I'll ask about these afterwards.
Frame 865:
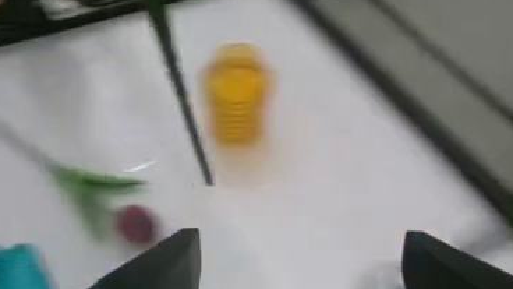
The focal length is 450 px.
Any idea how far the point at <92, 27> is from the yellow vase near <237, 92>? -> It's about 11.9 inches.
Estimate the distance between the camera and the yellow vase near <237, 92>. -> Its depth is about 17.9 inches.
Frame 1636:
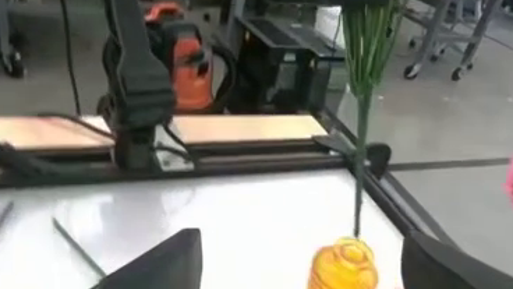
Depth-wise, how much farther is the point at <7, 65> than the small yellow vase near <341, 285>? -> Around 78.6 inches deeper.
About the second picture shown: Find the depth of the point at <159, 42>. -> Its depth is about 78.7 inches.
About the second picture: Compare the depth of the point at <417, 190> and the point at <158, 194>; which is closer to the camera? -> Pretty sure it's the point at <158, 194>.
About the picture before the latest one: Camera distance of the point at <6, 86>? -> 21.9 inches, roughly.
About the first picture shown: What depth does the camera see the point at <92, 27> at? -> Somewhere near 25.2 inches.
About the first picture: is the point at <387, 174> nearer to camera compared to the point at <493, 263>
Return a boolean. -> False
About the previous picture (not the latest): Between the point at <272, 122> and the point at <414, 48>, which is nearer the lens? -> The point at <272, 122>, by the look of it.
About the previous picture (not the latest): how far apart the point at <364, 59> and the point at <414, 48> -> About 61.1 inches, straight-line.
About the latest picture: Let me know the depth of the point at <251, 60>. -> It's 95.4 inches away.
